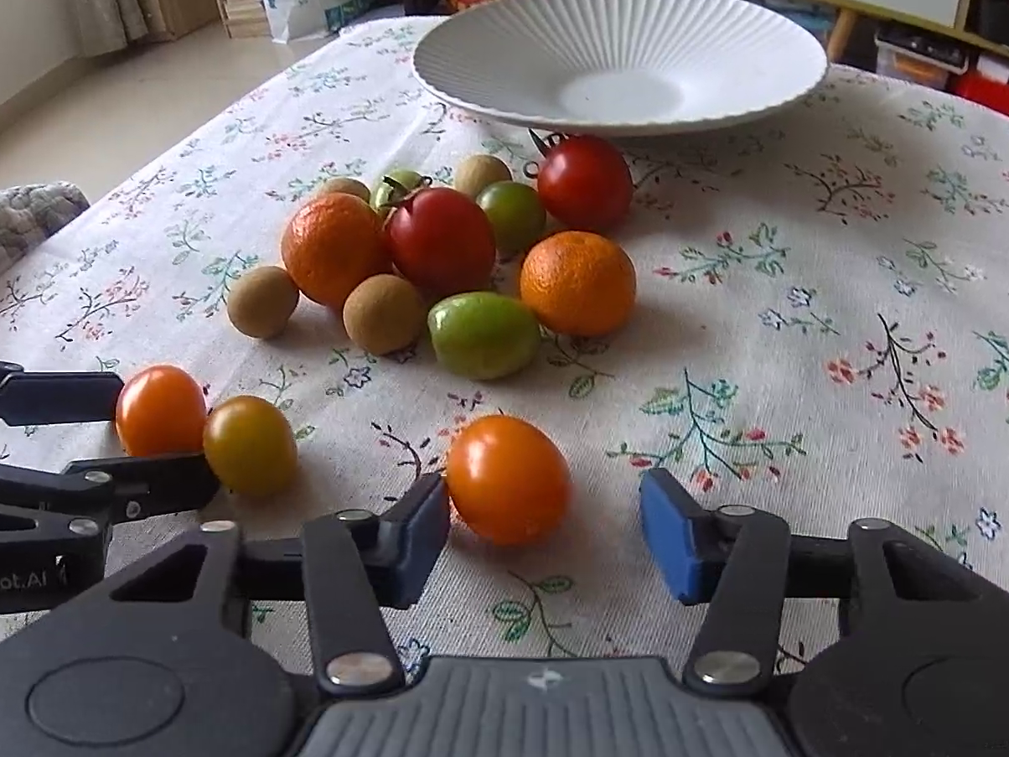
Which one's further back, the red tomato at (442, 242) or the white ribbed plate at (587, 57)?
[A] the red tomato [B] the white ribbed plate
B

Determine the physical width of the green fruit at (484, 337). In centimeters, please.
3.1 centimeters

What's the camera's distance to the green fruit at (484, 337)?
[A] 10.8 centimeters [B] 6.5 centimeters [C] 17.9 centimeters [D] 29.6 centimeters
C

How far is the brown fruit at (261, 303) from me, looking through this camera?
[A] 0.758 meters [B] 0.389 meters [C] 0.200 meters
C

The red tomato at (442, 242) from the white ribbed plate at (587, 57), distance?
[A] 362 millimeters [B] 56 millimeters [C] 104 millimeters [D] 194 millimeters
D

